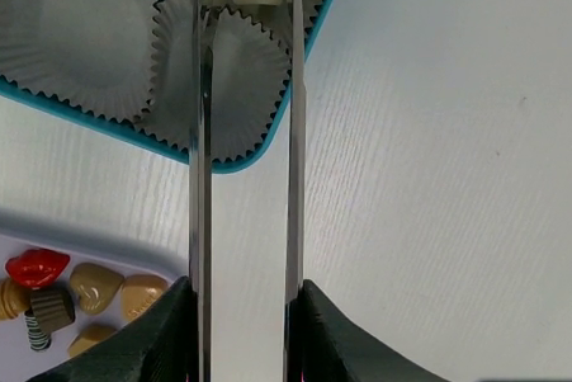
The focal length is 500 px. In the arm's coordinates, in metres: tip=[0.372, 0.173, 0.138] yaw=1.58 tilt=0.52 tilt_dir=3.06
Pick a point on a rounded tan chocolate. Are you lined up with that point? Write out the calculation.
Rounded tan chocolate: pixel (143, 289)
Where the gripper would land: (238, 182)
Gap right in the picture ≈ -0.053 m
Gap up in the picture ≈ -0.057 m
Picture right, in the arm's axes = (cos(yaw), sin(yaw)) = (cos(1.58), sin(1.58)) = (-0.009, 1.000)
Picture up, in the arm's axes = (-sin(yaw), cos(yaw)) = (-1.000, -0.009)
Move = gap right × picture right + gap up × picture up = -0.053 × (-0.009, 1.000) + (-0.057) × (-1.000, -0.009) = (0.057, -0.052) m
Goal = tip + move = (0.372, 0.173) + (0.057, -0.052) = (0.429, 0.121) m
Length of the move = √(0.057² + (-0.052)²) = 0.077 m
Lined up (within 0.02 m)? 0.077 ≥ 0.02, so no
